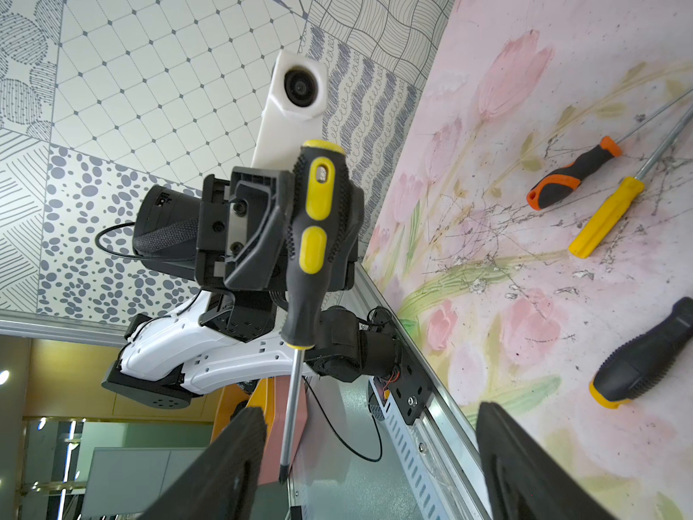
- Determine the displacement, expressed in the gripper frame, that brings the fingertips to the black-and-yellow screwdriver seen at (311, 234).
- left: 0.023 m; up: 0.042 m; forward: 0.047 m
- Give me the side offset to the black-handled screwdriver seen at (649, 355), measured from the fingertips.
- right: 0.184 m
- 0.04 m forward along the gripper axis — would that still leave it short of the black-handled screwdriver seen at (649, 355)? True or false?
- true
